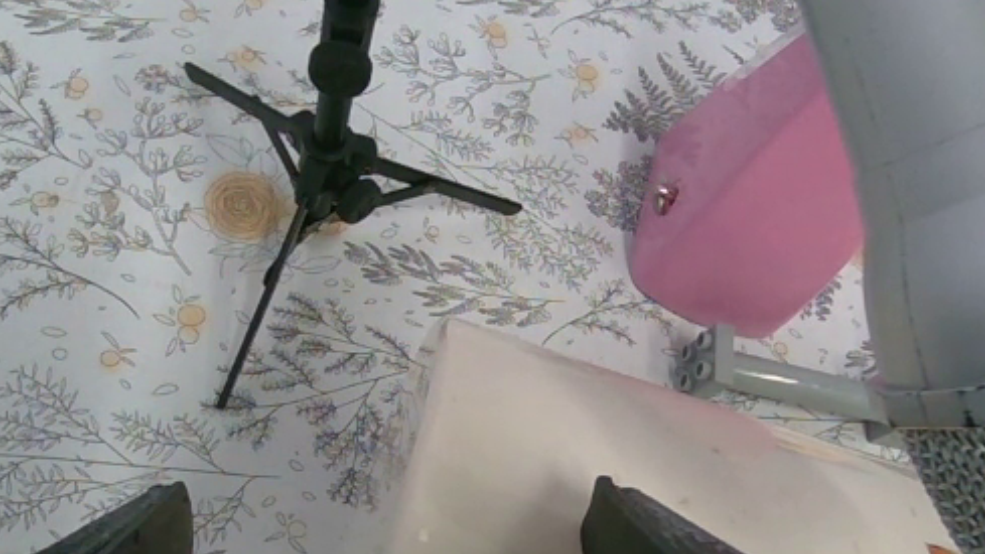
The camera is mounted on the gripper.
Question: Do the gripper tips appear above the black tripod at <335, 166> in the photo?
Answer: no

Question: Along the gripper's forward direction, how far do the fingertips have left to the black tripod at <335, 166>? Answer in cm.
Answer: 23.3 cm

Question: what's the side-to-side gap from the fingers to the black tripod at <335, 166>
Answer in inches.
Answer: left 0.9 in

